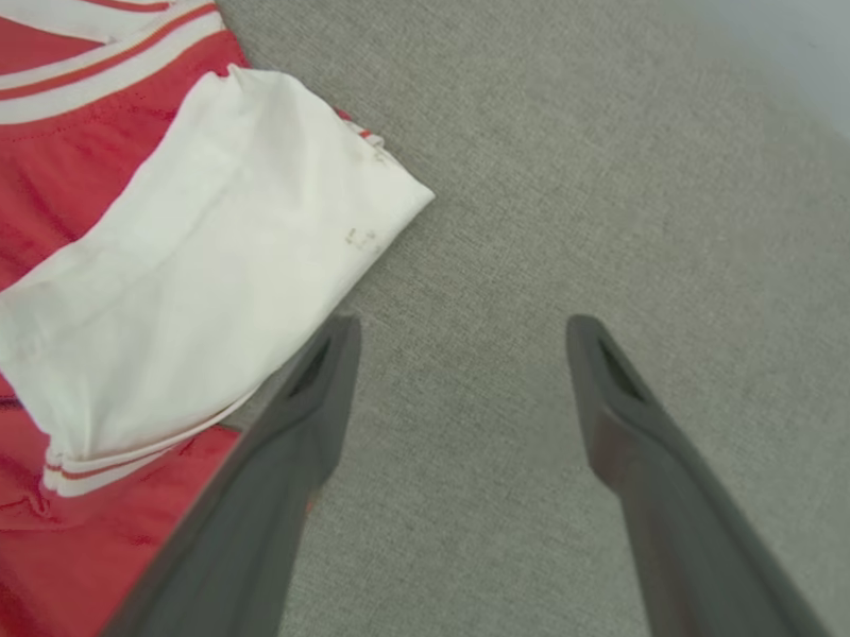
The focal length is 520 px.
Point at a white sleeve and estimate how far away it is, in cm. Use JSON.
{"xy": [143, 329], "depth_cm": 16.6}
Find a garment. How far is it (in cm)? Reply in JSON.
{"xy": [87, 210], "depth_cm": 18.0}
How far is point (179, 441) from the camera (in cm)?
16.9
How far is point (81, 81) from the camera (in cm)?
18.2
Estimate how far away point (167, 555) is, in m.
0.061
